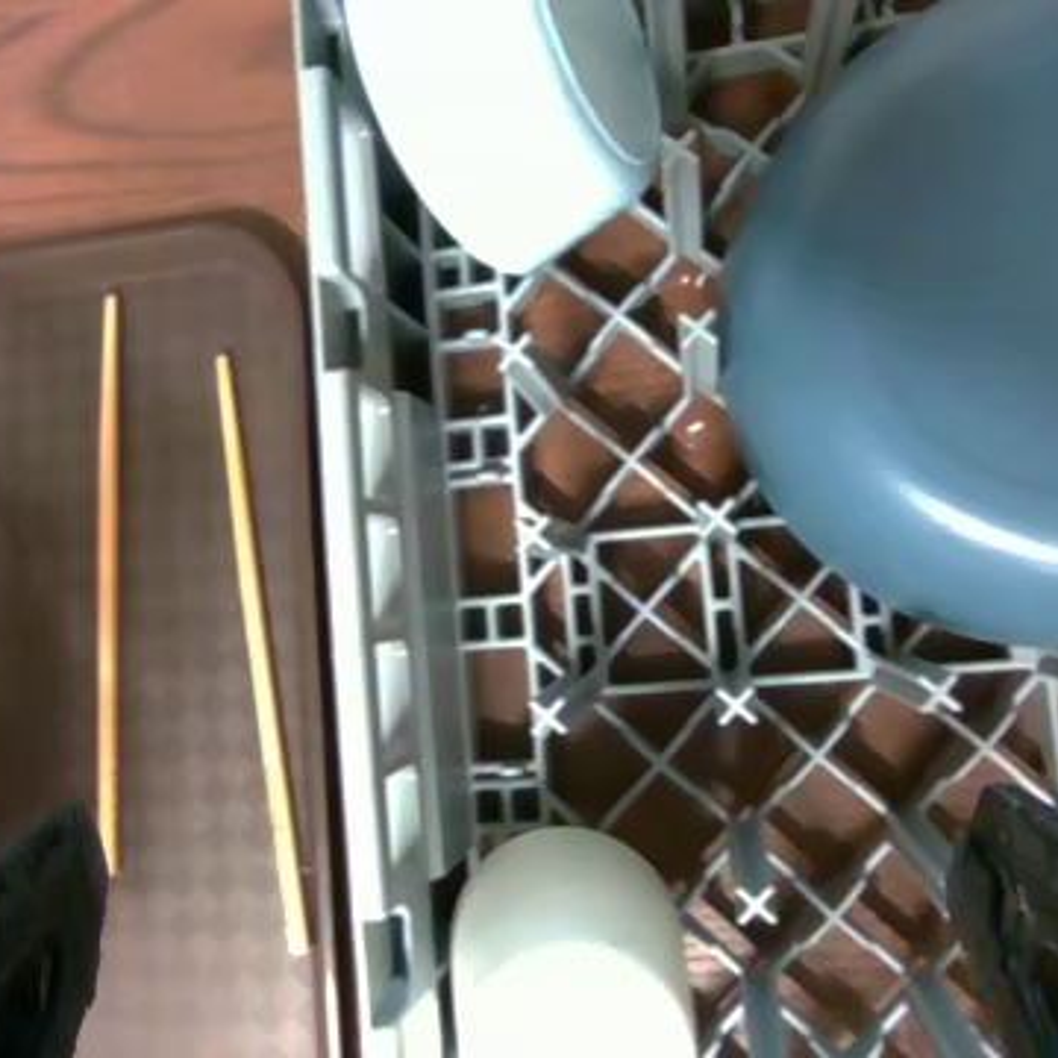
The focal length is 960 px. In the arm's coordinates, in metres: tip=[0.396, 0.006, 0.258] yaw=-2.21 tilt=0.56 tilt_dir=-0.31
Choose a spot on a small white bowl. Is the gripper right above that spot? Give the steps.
Small white bowl: at (512, 101)
Spot straight below the gripper: (655, 691)
Offset right in the image: about -0.029 m
Offset up in the image: about 0.161 m
Image right, in the arm's axes = (cos(yaw), sin(yaw)) = (cos(-2.21), sin(-2.21)) = (-0.597, -0.803)
Image up, in the arm's axes = (-sin(yaw), cos(yaw)) = (0.803, -0.597)
Move = offset right * image right + offset up * image up = -0.029 * (-0.597, -0.803) + 0.161 * (0.803, -0.597) = (0.147, -0.073) m
Goal = tip + move = (0.396, 0.006) + (0.147, -0.073) = (0.543, -0.067) m
Distance to move = sqrt(0.147^2 + (-0.073)^2) = 0.164 m
Lined up (within 0.02 m)? 0.164 >= 0.02, so no
